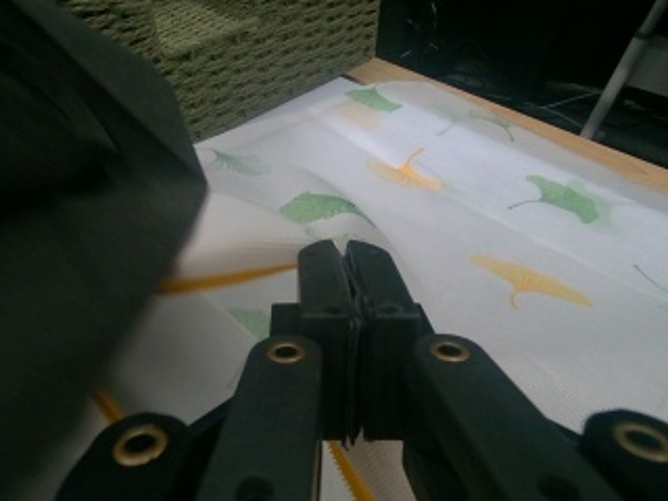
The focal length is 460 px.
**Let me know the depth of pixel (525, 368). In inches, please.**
about 9.2 inches

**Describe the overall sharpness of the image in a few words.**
Soft and slightly blurry

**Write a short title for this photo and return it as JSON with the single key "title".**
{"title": "Black Gripper Over a Leaf-Print Cloth"}

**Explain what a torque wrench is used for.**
A torque wrench is used to tighten a bolt or nut to a specific torque.

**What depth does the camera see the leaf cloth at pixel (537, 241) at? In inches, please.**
about 11.7 inches

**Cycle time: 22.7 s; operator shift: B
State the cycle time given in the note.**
The cycle time is 22.7 s.

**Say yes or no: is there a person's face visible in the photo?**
No, no face is visible.

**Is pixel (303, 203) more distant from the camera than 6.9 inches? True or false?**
true

